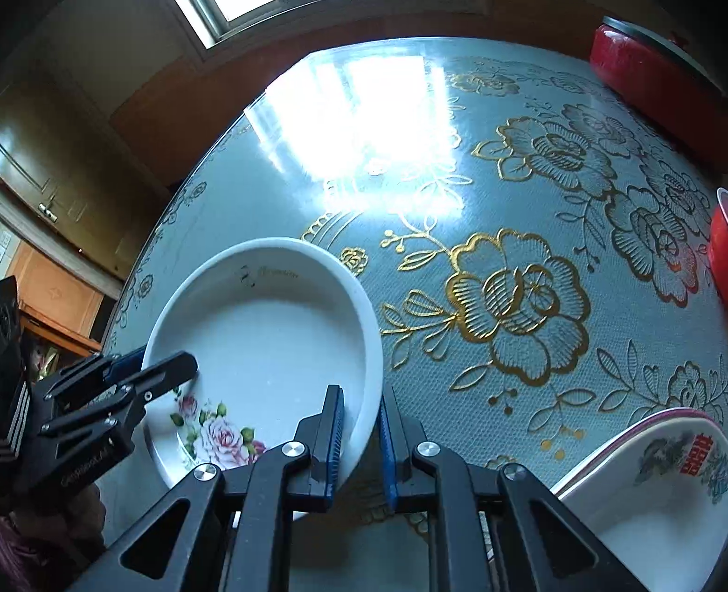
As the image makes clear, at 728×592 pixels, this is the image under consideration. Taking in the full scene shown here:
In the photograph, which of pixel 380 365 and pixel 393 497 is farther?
pixel 380 365

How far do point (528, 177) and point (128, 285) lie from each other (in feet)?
1.28

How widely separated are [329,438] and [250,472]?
28 mm

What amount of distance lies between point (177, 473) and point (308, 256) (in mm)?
146

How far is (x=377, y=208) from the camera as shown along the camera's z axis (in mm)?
190

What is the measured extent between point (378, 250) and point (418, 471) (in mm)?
129

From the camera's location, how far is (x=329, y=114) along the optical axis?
0.28m

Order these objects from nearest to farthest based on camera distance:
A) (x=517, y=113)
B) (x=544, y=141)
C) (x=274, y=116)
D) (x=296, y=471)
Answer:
(x=296, y=471), (x=544, y=141), (x=517, y=113), (x=274, y=116)

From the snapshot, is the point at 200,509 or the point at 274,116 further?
the point at 274,116

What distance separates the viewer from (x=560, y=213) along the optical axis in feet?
0.52

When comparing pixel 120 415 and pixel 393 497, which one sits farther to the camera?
pixel 120 415

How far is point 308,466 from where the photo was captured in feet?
0.24

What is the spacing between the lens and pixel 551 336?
0.420ft

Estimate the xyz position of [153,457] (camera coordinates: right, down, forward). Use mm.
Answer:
(-127, 94, 116)

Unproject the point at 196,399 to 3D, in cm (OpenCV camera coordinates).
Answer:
(-10.1, 6.0, 14.3)

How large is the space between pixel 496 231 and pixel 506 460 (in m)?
0.13

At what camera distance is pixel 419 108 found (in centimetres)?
24.6

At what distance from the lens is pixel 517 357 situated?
12.8 cm

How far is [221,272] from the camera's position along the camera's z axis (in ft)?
0.54

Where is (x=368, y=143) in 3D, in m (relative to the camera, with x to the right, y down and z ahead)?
(0.005, -0.136, 0.231)

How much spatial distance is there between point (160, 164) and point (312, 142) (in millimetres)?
2069

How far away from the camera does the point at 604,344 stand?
116mm

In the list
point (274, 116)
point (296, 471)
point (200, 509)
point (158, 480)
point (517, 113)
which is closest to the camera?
point (200, 509)
